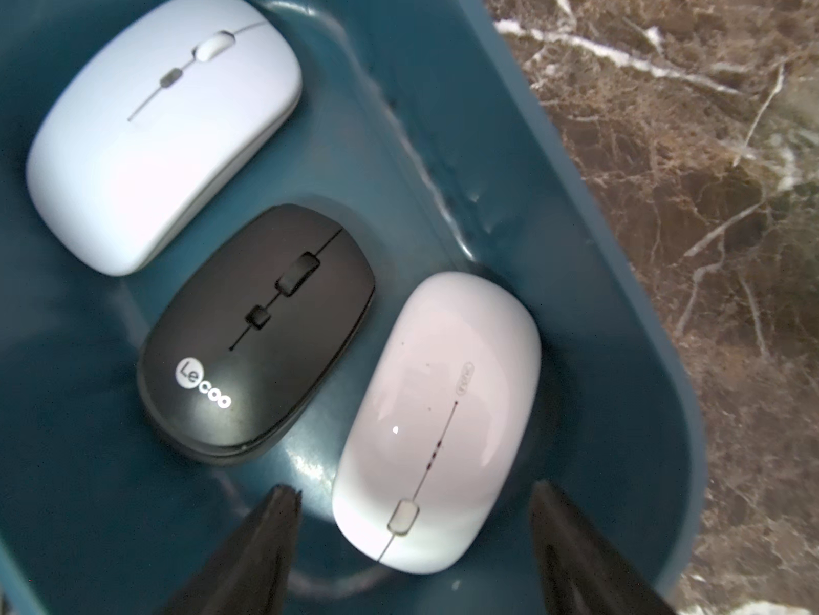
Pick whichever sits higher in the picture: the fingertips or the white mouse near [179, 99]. the white mouse near [179, 99]
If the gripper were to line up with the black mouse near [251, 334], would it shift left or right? left
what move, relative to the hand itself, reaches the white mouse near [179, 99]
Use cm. 8.2 left, 9.5 up, 7.6 forward
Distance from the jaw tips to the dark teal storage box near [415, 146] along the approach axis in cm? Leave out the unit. 10.1
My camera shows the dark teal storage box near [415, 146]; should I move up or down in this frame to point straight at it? up
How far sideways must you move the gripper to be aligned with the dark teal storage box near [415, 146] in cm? 0.1 right
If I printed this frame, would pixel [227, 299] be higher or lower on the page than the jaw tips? higher
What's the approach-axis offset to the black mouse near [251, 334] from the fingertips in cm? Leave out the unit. 3.9
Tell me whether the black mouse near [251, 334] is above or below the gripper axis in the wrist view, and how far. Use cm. 2.8 up
